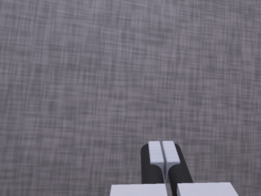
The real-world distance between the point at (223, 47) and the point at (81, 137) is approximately 17.5 centimetres.
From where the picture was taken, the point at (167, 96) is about 18.7 centimetres away.
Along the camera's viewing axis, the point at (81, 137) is 17.7 centimetres out.
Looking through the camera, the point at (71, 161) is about 17.5 centimetres away.
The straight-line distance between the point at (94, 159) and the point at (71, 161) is 2.0 centimetres.
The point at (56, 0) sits 18.5 centimetres from the camera.
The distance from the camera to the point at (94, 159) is 17.6 centimetres.
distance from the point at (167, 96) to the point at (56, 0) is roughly 14.4 centimetres
